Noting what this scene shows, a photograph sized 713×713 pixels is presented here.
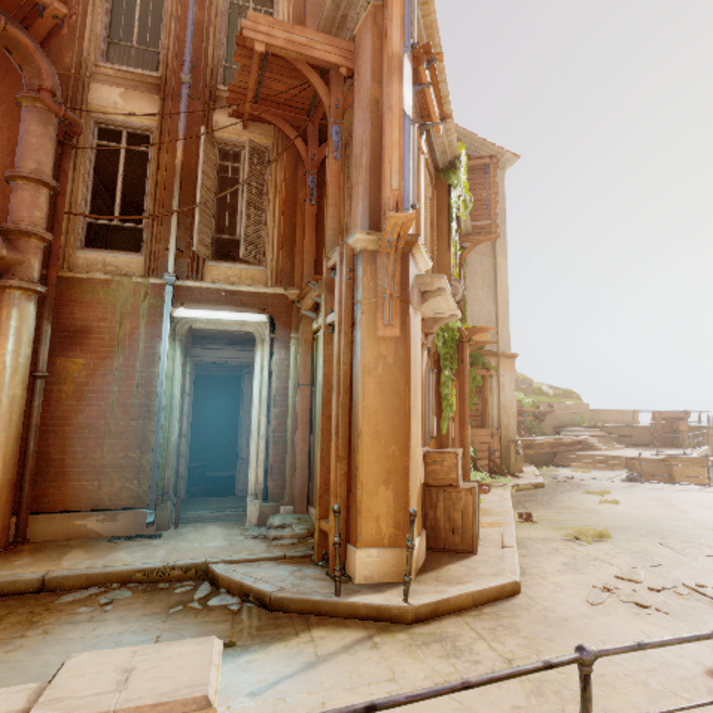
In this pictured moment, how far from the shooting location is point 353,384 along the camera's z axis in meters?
6.60

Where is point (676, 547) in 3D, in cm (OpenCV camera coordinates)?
(556, 330, 788)

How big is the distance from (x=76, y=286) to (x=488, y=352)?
13200mm

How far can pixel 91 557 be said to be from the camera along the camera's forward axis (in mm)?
7341

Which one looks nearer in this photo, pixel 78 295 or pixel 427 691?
pixel 427 691

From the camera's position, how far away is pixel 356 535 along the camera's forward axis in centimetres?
619

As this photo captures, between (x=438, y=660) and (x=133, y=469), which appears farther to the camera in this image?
(x=133, y=469)

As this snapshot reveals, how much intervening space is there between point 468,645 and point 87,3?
12590 millimetres

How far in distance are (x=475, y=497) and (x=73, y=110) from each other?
1003 centimetres

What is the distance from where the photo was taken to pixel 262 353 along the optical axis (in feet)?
32.1

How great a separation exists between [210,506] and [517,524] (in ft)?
20.7

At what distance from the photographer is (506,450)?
1744cm

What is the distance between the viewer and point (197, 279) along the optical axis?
9637 millimetres

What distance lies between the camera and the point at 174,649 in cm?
220

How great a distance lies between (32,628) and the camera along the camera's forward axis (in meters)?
5.39

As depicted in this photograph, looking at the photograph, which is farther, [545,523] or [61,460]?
[545,523]

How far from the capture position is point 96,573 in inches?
260

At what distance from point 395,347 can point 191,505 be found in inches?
251

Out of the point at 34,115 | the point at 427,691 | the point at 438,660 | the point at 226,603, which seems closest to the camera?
the point at 427,691

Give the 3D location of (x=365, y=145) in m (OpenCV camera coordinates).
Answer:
(0.16, -3.20, 7.14)

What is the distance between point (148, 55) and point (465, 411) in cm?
1042

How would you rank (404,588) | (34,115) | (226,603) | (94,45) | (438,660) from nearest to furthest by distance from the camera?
1. (438,660)
2. (404,588)
3. (226,603)
4. (34,115)
5. (94,45)

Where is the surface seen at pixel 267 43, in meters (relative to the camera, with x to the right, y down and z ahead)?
(-1.37, -4.91, 7.50)
